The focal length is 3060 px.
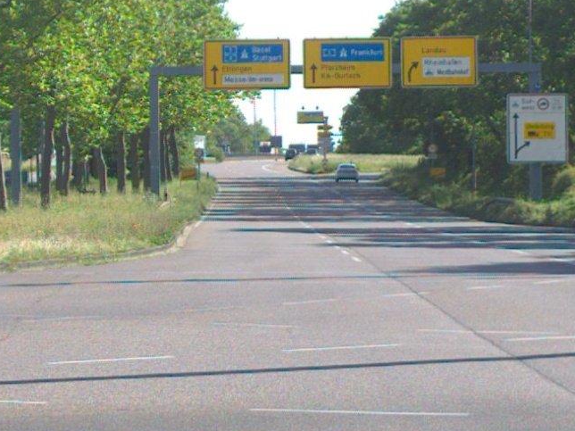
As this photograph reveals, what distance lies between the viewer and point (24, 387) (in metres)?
22.3

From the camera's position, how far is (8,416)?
19.7 metres

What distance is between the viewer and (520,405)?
814 inches

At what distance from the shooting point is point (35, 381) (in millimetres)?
23107

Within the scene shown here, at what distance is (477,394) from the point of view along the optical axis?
850 inches

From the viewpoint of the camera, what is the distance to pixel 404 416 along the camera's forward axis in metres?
19.9
